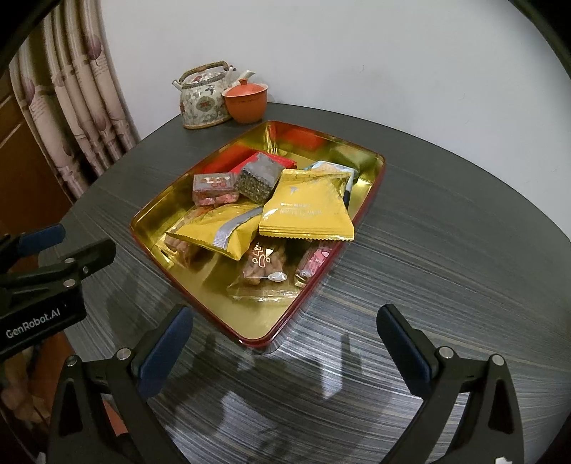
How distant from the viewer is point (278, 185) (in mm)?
188

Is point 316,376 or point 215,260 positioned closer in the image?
point 316,376

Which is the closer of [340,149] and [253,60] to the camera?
[340,149]

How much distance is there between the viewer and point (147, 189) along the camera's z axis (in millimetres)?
279

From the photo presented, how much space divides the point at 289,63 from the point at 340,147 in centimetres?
28.3

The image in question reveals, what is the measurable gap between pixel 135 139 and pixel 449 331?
1.169 m

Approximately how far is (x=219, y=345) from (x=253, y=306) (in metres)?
0.044

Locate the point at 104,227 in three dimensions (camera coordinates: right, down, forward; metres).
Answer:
(-0.259, -0.018, 0.239)

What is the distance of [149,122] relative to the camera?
0.661 m

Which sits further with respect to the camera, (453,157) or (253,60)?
(253,60)

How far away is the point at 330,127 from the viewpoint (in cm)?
36.0

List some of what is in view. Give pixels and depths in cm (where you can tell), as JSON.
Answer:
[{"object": "small pink bar", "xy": [314, 262]}, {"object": "tin tray", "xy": [200, 303], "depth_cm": 12.8}]

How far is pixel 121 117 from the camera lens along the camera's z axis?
630mm

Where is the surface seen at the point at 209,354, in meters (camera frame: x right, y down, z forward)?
(-0.061, 0.092, 0.153)

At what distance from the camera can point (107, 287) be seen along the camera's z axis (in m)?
0.186

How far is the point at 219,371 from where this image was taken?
145 millimetres

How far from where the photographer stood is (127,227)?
236 mm
